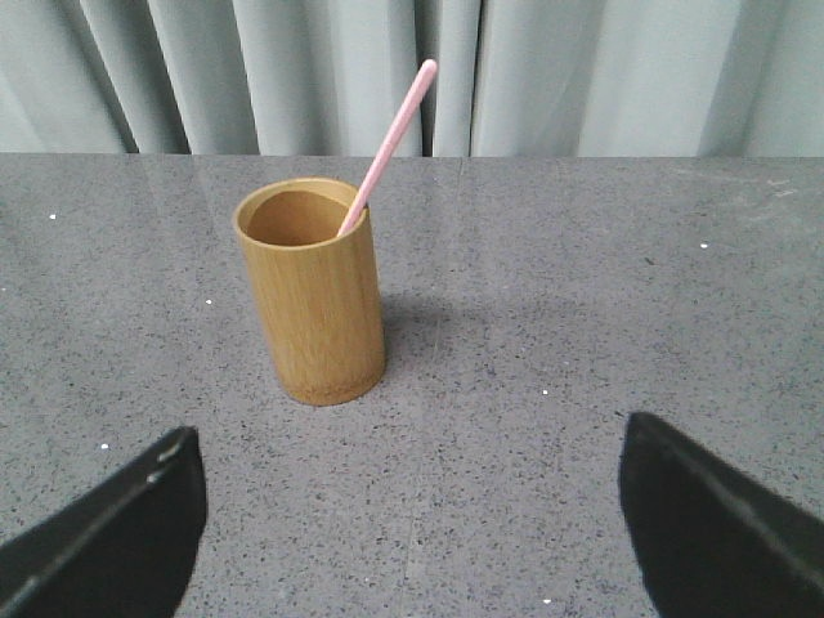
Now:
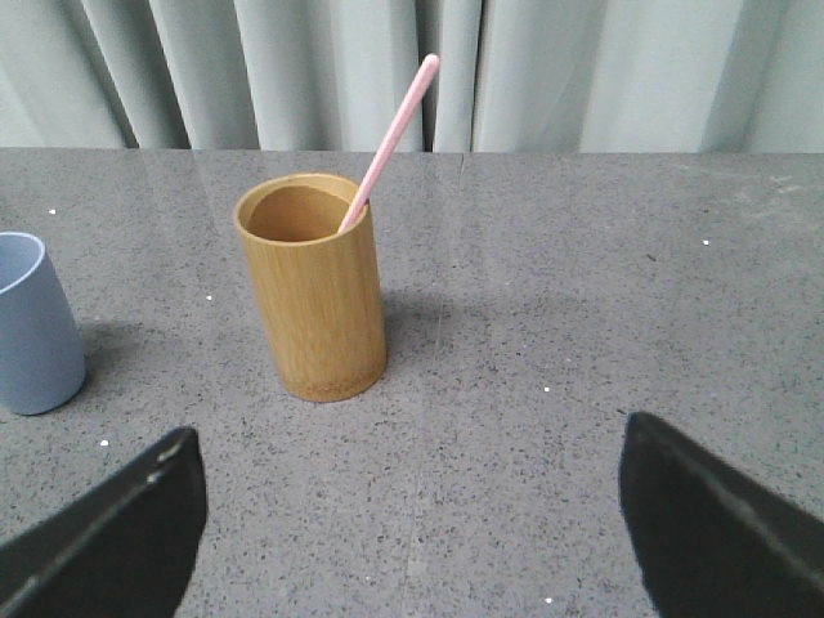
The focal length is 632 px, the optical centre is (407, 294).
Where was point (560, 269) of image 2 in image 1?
[558, 273]
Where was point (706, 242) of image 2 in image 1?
[704, 246]
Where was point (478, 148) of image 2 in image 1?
[477, 153]
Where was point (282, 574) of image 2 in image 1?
[282, 576]
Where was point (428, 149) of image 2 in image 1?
[427, 154]
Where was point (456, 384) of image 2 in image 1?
[455, 387]
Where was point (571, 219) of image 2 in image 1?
[569, 223]
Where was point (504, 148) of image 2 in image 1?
[502, 153]
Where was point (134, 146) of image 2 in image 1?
[134, 151]
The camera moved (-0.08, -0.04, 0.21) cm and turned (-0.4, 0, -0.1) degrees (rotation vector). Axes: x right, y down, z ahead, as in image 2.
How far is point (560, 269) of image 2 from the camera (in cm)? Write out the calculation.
Same point in image 1: (558, 273)
Lens distortion: small
With the camera's turn undone = (558, 273) rotated by (0.4, 0, 0.1) degrees = (558, 269)
Disparity in x = 558 - 560 = -2 px, too small to triangulate
Estimated depth ~ 52.3 cm
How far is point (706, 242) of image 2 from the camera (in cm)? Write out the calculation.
Same point in image 1: (704, 246)
Lens distortion: small
With the camera's turn undone = (704, 246) rotated by (0.4, 0, 0.1) degrees = (704, 242)
Disparity in x = 704 - 706 = -2 px, too small to triangulate
Estimated depth ~ 54.0 cm
